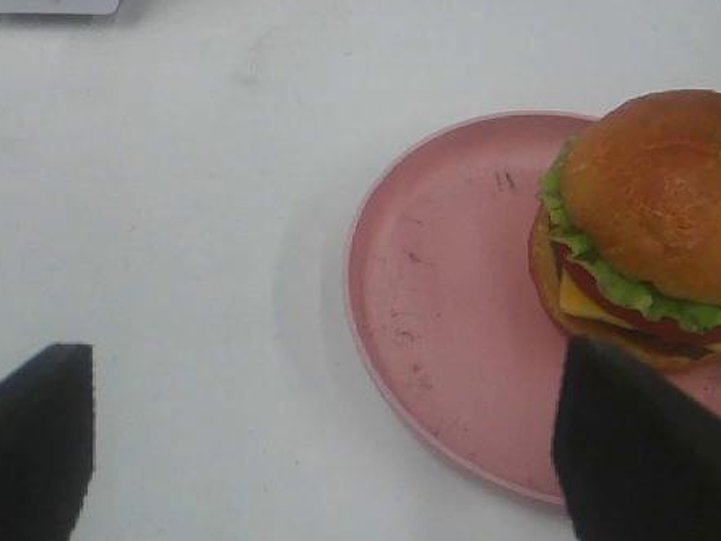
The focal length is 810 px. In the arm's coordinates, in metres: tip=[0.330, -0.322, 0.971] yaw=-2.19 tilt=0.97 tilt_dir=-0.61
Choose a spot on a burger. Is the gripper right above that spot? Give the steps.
Burger: pixel (681, 223)
Spot straight below the gripper: below the picture
Gap right in the picture: about 0.132 m
Gap up in the picture: about 0.114 m
Picture right, in the arm's axes = (cos(yaw), sin(yaw)) = (cos(-2.19), sin(-2.19)) = (-0.580, -0.814)
Picture up, in the arm's axes = (-sin(yaw), cos(yaw)) = (0.814, -0.580)
Move = gap right * picture right + gap up * picture up = 0.132 * (-0.580, -0.814) + 0.114 * (0.814, -0.580) = (0.016, -0.174) m
Goal = tip + move = (0.330, -0.322) + (0.016, -0.174) = (0.346, -0.496) m
Length of the move = sqrt(0.016^2 + (-0.174)^2) = 0.175 m
Lined up (within 0.02 m)? 0.175 >= 0.02, so no
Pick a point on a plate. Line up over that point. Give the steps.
Plate: pixel (461, 348)
Spot straight below the gripper: below the picture
Gap right in the picture: about 0.070 m
Gap up in the picture: about 0.112 m
Picture right, in the arm's axes = (cos(yaw), sin(yaw)) = (cos(-2.19), sin(-2.19)) = (-0.580, -0.814)
Picture up, in the arm's axes = (-sin(yaw), cos(yaw)) = (0.814, -0.580)
Move = gap right * picture right + gap up * picture up = 0.070 * (-0.580, -0.814) + 0.112 * (0.814, -0.580) = (0.051, -0.122) m
Goal = tip + move = (0.330, -0.322) + (0.051, -0.122) = (0.381, -0.444) m
Length of the move = sqrt(0.051^2 + (-0.122)^2) = 0.132 m
Lined up to begin with (within 0.02 m)? 0.132 >= 0.02, so no
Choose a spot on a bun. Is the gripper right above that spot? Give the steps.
Bun: pixel (695, 194)
Spot straight below the gripper: below the picture
Gap right in the picture: about 0.137 m
Gap up in the picture: about 0.122 m
Picture right, in the arm's axes = (cos(yaw), sin(yaw)) = (cos(-2.19), sin(-2.19)) = (-0.580, -0.814)
Picture up, in the arm's axes = (-sin(yaw), cos(yaw)) = (0.814, -0.580)
Move = gap right * picture right + gap up * picture up = 0.137 * (-0.580, -0.814) + 0.122 * (0.814, -0.580) = (0.020, -0.182) m
Goal = tip + move = (0.330, -0.322) + (0.020, -0.182) = (0.350, -0.504) m
Length of the move = sqrt(0.020^2 + (-0.182)^2) = 0.183 m
Lined up (within 0.02 m)? 0.183 >= 0.02, so no
